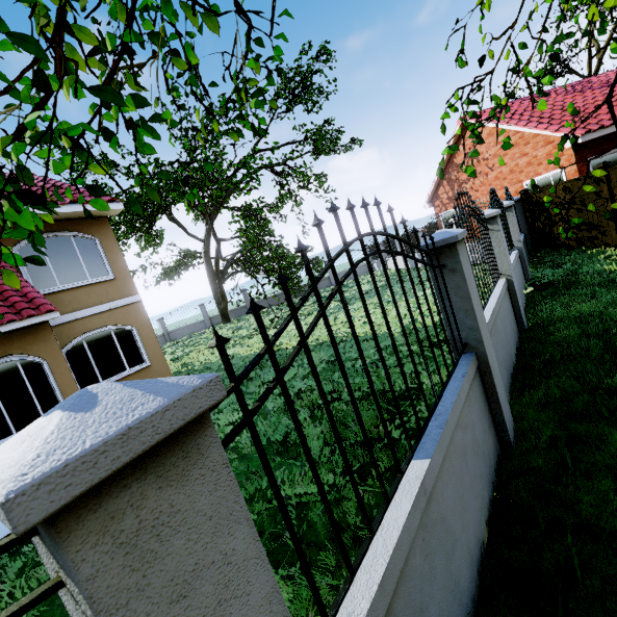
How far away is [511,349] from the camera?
565cm

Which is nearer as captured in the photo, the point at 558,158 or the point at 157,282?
the point at 558,158

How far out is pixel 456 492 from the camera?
256 centimetres

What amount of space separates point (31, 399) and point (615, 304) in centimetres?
1197

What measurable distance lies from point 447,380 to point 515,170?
52.9 feet

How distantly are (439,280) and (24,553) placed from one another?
6.71m

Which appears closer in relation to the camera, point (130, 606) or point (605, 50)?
point (130, 606)

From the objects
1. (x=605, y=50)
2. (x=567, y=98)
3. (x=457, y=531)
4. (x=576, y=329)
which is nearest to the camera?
(x=457, y=531)

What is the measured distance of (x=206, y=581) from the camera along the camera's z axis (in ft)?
2.75

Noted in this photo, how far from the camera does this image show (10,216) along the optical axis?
5.70 feet

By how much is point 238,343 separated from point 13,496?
15666 millimetres

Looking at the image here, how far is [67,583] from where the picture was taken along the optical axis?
73 centimetres

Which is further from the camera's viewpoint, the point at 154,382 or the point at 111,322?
the point at 111,322

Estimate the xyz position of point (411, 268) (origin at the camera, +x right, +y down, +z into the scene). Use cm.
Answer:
(651, -250, 2106)

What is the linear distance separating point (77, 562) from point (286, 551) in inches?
141

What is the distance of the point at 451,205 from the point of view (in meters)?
20.4

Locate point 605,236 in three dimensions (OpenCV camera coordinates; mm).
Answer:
(8759, -2119, 9827)

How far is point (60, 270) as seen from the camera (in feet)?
31.6

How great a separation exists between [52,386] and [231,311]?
2168cm

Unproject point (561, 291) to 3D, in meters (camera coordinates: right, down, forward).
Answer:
(6.10, -0.40, 8.03)

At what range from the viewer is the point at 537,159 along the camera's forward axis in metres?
13.9

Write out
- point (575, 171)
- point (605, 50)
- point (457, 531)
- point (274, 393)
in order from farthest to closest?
point (605, 50), point (575, 171), point (274, 393), point (457, 531)

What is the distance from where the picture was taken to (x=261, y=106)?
2.82 m
